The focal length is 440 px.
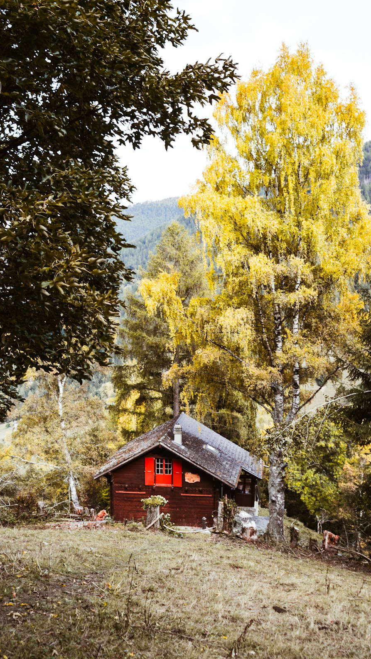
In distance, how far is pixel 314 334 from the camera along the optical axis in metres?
12.5

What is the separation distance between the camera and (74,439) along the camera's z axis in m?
26.5

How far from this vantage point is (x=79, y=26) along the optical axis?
14.0 feet

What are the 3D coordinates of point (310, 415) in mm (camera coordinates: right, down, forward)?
(3323, 2273, 11466)

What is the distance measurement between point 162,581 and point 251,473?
2289cm

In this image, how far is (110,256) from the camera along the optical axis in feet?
17.8

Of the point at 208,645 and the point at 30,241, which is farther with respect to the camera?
the point at 208,645

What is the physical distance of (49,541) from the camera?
1083 centimetres

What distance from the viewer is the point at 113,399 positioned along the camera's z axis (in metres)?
32.2

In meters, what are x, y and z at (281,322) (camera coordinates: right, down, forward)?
(2.82, -0.20, 12.77)

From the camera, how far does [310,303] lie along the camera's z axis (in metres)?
12.3

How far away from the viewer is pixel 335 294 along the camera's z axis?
489 inches

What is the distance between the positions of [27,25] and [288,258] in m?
9.38

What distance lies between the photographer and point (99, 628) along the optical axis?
515 centimetres

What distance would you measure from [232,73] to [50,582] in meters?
7.90

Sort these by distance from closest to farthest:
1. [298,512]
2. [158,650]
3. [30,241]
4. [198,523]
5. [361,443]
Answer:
1. [30,241]
2. [158,650]
3. [361,443]
4. [198,523]
5. [298,512]

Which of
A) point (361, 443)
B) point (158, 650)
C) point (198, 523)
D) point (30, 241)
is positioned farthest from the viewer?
point (198, 523)

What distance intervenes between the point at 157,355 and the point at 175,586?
764 inches

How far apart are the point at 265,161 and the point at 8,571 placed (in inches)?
459

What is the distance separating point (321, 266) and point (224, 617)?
890 cm

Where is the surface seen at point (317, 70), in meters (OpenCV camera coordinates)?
(3.79, -7.45, 12.42)

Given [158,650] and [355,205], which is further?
[355,205]

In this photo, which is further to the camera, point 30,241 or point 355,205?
point 355,205
